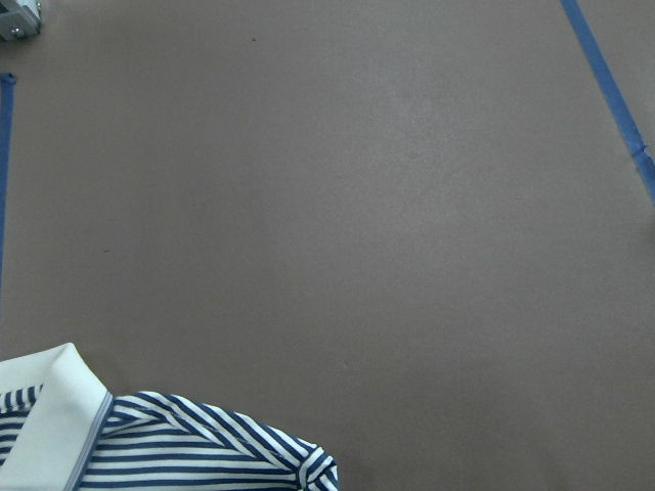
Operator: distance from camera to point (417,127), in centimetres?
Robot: 29.9cm
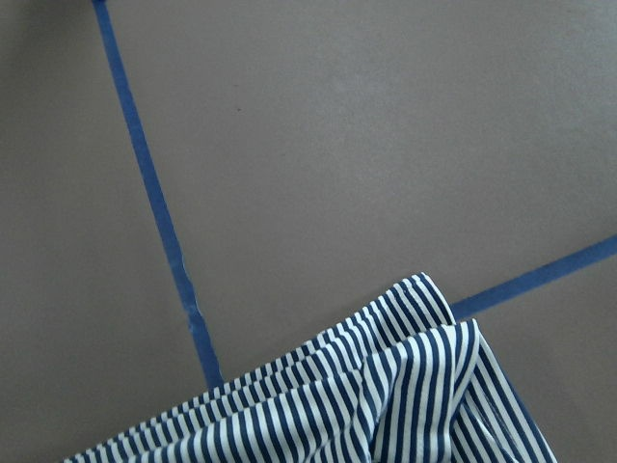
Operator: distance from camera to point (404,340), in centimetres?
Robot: 22.0cm
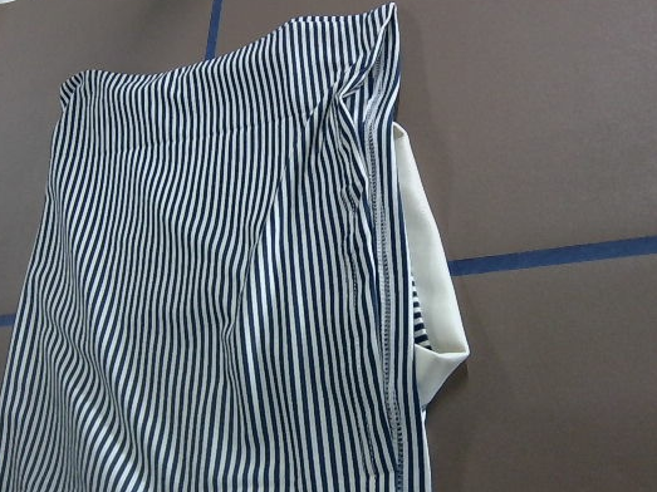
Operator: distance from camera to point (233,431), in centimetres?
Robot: 35.4cm
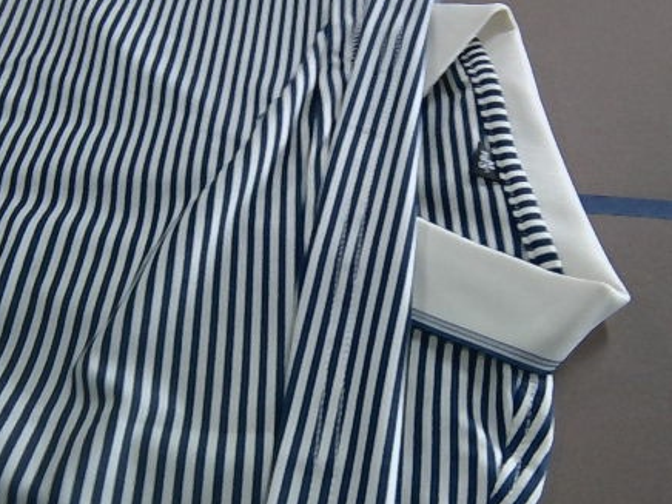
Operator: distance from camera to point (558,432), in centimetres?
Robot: 24.8cm
